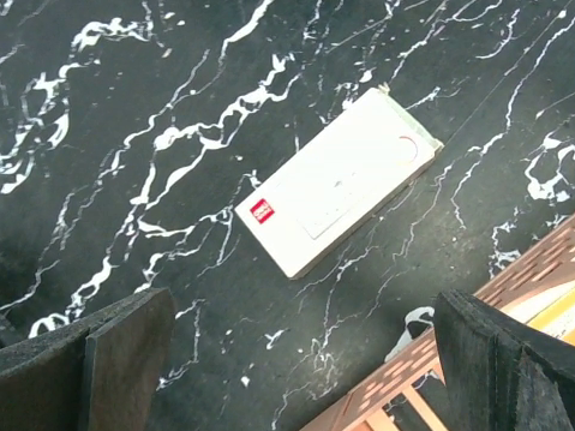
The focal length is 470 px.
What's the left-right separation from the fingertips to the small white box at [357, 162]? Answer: 1.1in right
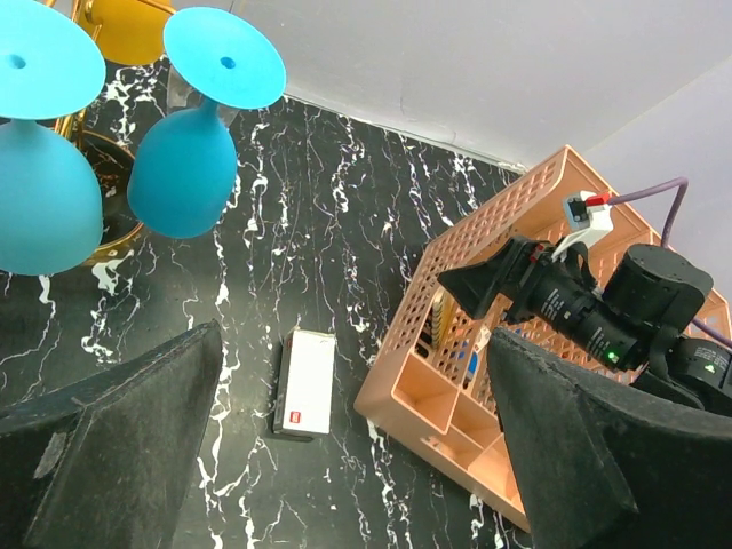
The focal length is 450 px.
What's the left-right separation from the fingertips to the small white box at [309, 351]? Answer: 2.2in left
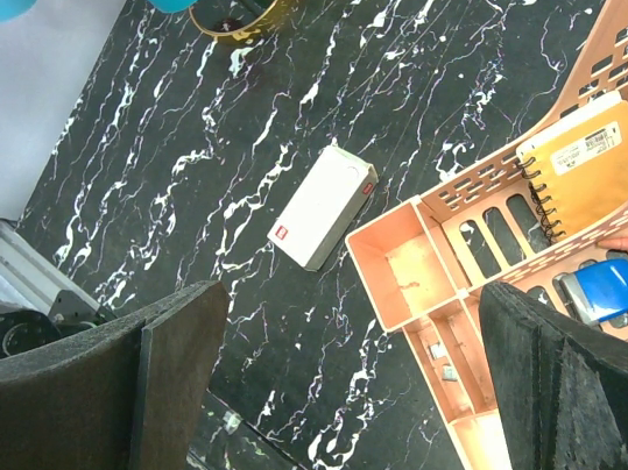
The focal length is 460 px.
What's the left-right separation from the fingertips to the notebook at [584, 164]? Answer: 6.5in right
